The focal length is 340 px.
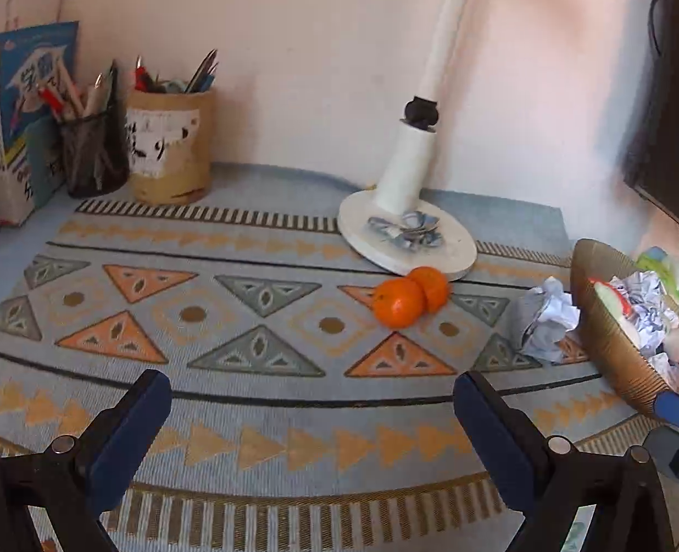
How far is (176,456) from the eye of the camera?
0.145 m

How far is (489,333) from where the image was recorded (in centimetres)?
28.1

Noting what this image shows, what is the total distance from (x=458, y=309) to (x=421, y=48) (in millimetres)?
299

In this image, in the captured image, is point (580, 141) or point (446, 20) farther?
point (580, 141)

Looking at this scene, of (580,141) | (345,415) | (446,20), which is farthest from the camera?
(580,141)

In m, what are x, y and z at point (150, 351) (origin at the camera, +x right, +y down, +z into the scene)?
(-0.121, 0.049, 0.190)

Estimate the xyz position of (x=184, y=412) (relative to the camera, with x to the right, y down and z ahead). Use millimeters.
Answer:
(-87, 79, 167)

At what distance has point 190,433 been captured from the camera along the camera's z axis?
0.519 feet

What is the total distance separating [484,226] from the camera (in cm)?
44.7

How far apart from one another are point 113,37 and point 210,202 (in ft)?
0.823

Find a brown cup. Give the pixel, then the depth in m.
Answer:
[170, 150], 0.280 m

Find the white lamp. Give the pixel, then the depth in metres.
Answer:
[416, 172], 0.344 metres

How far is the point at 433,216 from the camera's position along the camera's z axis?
360 mm

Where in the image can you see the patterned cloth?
(259, 436)

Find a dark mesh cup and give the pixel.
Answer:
(94, 153)

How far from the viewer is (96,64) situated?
0.882ft

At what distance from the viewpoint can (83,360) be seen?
6.57 inches

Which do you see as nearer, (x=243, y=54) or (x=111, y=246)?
(x=111, y=246)

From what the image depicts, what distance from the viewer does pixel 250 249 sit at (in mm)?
296

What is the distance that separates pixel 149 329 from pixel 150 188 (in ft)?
0.567

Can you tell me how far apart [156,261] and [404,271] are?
21.9cm
